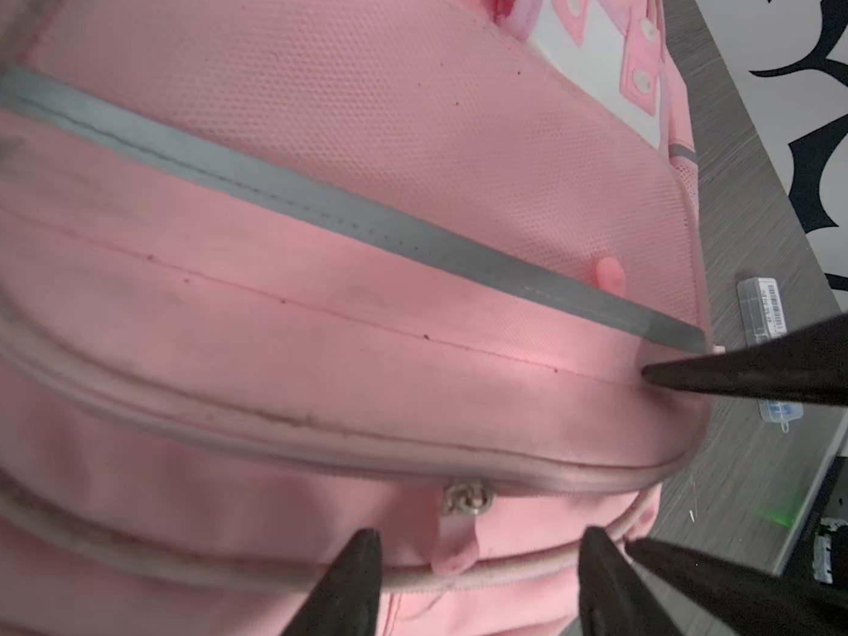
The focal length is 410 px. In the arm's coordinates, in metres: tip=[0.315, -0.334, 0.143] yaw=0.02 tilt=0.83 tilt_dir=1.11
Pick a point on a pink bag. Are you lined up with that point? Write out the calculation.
Pink bag: pixel (294, 273)
Going straight down, the gripper lands at: (447, 546)
Offset right in the picture ~ -0.043 m
Offset up in the picture ~ 0.059 m
Picture right, in the arm's axes = (cos(yaw), sin(yaw)) = (cos(0.02), sin(0.02)) = (1.000, 0.020)
Picture up, in the arm's axes = (-sin(yaw), cos(yaw)) = (-0.020, 1.000)
Move = offset right * picture right + offset up * picture up = -0.043 * (1.000, 0.020) + 0.059 * (-0.020, 1.000) = (-0.044, 0.058) m
Target = tip + move = (0.315, -0.334) + (-0.044, 0.058) = (0.271, -0.276) m
Length of the move = sqrt((-0.044)**2 + 0.058**2) = 0.073 m
Lined up (within 0.02 m)? 0.073 >= 0.02, so no
